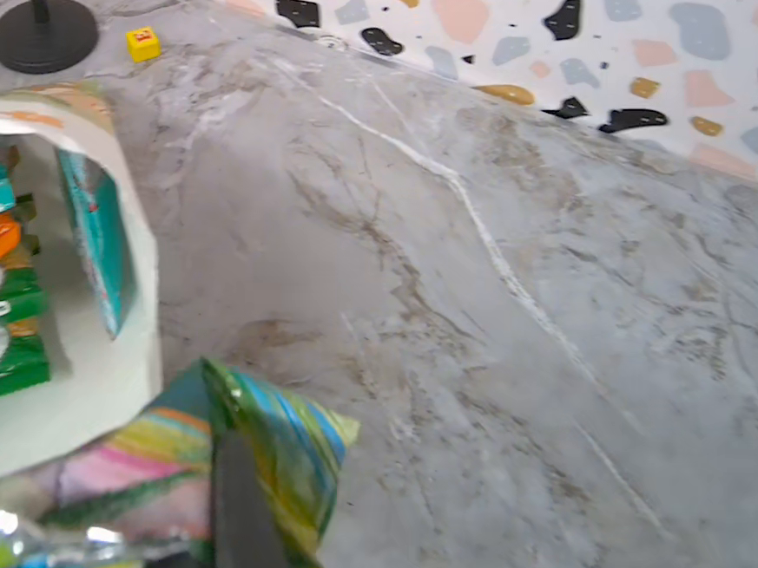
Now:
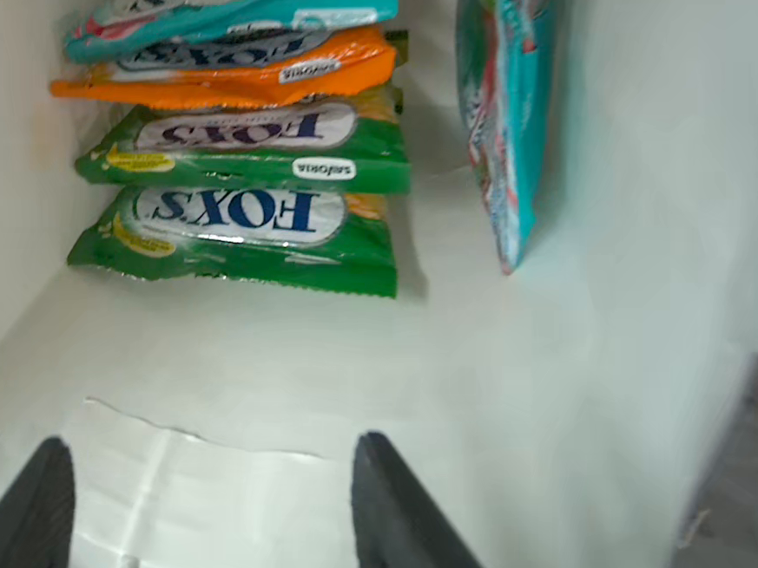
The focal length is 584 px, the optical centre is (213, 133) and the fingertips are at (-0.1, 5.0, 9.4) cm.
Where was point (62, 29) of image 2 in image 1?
out of view
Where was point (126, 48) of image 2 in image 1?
out of view
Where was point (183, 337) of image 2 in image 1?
out of view
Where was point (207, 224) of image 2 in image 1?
out of view
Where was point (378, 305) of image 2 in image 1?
[43, 389]
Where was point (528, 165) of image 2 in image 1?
[110, 273]
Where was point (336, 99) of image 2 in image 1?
out of view
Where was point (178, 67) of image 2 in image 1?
out of view
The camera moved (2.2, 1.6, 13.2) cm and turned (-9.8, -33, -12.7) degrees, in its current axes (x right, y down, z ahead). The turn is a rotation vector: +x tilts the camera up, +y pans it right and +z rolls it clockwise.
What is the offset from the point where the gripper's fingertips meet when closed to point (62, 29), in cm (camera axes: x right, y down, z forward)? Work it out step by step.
Same point in image 1: out of view, so can't triangulate
Estimated depth ≈ 24.6 cm
Right of the camera ≈ -6.3 cm
Down from the camera ≈ -4.1 cm
From the fingertips = (right, down, depth) - fingertips = (-6.3, -4.1, 24.6) - (-0.1, 5.0, 9.4) = (-6.2, -9.1, 15.2) cm
Is that point where the fingertips would close? no
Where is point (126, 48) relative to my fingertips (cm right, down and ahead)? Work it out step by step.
Same point in image 1: out of view, so can't triangulate
Estimated depth ≈ 24.2 cm
Right of the camera ≈ -3.6 cm
Down from the camera ≈ -3.3 cm
From the fingertips = (right, down, depth) - fingertips = (-3.6, -3.3, 24.2) - (-0.1, 5.0, 9.4) = (-3.5, -8.3, 14.8) cm
Is that point where the fingertips would close? no
